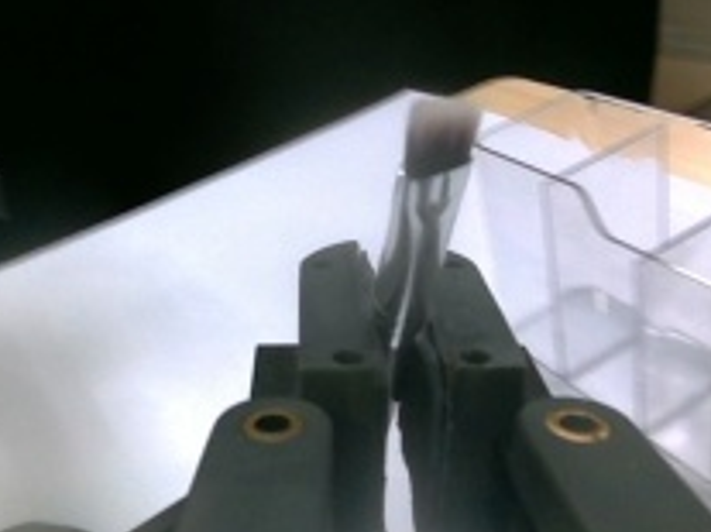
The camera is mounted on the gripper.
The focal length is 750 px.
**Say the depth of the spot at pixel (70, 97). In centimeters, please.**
101.8 centimeters

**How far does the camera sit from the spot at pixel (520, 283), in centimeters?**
31.4 centimeters

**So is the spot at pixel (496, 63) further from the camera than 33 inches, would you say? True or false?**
true

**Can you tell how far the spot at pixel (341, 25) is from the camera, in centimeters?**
113.8 centimeters

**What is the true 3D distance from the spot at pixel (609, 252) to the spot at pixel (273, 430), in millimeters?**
203 millimeters

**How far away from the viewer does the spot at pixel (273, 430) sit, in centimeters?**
7.1 centimeters

